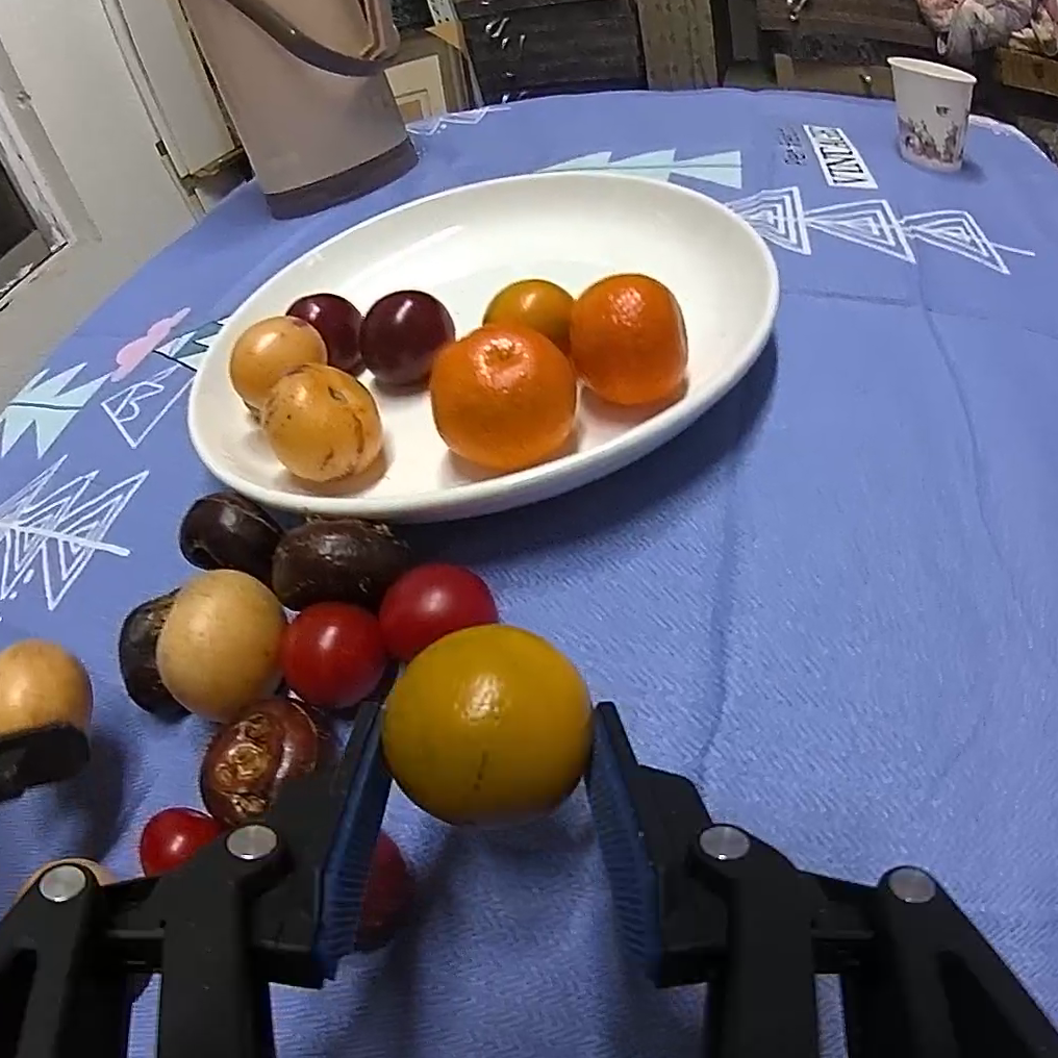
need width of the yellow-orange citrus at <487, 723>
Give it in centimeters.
3.6 centimeters
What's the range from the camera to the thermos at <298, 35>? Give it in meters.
0.370 meters
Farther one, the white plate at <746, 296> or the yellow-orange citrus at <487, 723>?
the white plate
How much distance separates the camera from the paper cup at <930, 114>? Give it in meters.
0.292 meters
